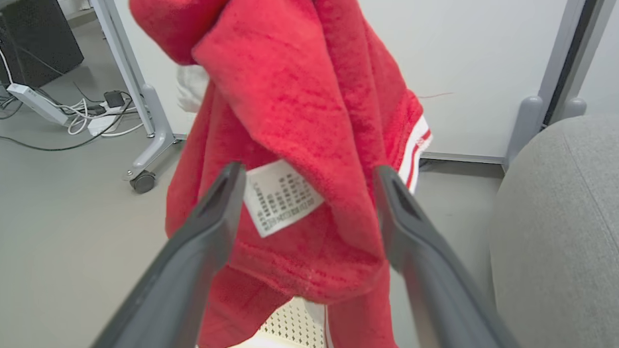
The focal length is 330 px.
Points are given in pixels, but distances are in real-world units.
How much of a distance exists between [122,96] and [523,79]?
1.375 m

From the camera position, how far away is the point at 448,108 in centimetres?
70.4

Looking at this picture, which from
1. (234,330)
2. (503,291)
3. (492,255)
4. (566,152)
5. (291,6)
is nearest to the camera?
(291,6)

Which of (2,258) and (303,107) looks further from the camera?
(2,258)

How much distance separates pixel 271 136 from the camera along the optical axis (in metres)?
0.100

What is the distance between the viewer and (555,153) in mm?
381

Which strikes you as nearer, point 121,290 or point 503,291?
point 503,291

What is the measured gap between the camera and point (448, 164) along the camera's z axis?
0.864 m

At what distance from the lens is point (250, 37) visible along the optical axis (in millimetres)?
97

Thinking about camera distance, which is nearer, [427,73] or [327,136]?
[327,136]

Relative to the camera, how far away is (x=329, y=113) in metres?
0.106

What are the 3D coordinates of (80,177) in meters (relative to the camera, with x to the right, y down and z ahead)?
(-0.694, 0.012, 0.969)

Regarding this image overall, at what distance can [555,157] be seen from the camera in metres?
0.379

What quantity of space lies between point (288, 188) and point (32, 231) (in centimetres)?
99.4

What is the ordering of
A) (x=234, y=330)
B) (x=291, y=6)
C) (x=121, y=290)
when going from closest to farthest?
(x=291, y=6), (x=234, y=330), (x=121, y=290)

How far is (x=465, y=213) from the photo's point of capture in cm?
73.6

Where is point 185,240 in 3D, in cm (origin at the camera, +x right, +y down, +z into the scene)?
(-2.9, 1.5, 7.6)

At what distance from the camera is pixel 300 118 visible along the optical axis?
0.338 ft

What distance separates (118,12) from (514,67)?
2.951ft

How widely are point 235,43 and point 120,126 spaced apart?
130.3 cm

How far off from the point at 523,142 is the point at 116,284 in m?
0.929

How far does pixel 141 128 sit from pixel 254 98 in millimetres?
1245

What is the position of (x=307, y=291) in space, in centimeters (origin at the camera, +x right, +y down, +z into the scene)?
(-0.1, 4.9, 13.6)
